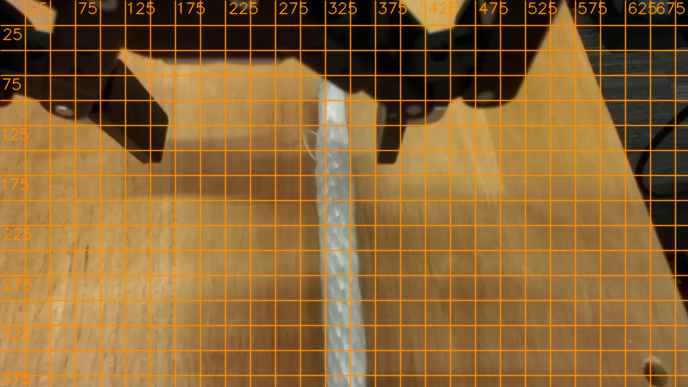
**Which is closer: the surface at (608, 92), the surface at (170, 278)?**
The surface at (170, 278)

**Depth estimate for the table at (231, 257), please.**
About 17.4 cm

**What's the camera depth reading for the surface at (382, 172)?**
About 19.1 cm

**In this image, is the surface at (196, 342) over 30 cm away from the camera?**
No

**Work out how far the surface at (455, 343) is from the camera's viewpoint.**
About 16.4 cm

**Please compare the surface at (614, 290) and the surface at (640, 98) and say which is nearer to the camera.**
The surface at (614, 290)

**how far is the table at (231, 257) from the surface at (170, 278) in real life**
About 2.7 cm

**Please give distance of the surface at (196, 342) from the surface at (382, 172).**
About 11.0 cm

